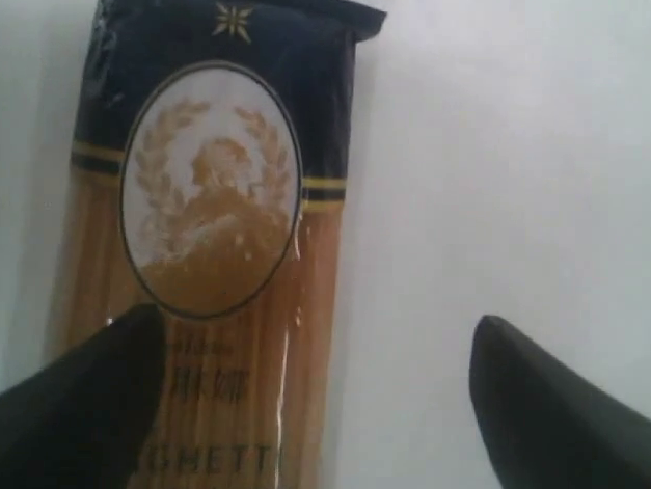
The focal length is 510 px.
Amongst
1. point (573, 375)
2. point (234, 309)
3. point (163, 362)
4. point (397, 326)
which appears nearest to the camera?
point (573, 375)

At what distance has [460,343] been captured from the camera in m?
0.189

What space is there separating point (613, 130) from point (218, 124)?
15.6 cm

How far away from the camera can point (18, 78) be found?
164mm

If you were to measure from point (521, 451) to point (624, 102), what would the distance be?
0.165 meters

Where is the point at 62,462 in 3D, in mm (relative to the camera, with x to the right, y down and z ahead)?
(-38, 32, 76)

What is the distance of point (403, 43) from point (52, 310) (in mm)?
152

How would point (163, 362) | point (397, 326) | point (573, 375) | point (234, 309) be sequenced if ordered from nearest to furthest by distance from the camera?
1. point (573, 375)
2. point (163, 362)
3. point (234, 309)
4. point (397, 326)

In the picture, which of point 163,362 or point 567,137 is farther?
point 567,137

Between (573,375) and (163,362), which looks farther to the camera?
(163,362)

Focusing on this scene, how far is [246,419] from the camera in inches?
5.86

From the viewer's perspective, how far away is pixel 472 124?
7.59 inches

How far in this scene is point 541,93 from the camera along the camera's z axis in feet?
0.651

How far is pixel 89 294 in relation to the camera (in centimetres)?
14.2

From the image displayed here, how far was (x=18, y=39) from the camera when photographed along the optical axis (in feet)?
0.540

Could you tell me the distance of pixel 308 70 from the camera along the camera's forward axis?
0.516 ft

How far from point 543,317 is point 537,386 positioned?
11.1 cm

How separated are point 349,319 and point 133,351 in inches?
3.66

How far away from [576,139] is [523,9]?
55 millimetres

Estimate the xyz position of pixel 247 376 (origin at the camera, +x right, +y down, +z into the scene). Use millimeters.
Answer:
(-22, 38, 148)

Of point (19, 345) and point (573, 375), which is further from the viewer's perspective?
point (19, 345)

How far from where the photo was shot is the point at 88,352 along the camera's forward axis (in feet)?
0.306

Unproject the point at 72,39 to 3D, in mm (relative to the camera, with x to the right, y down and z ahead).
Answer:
(-84, -68, 168)
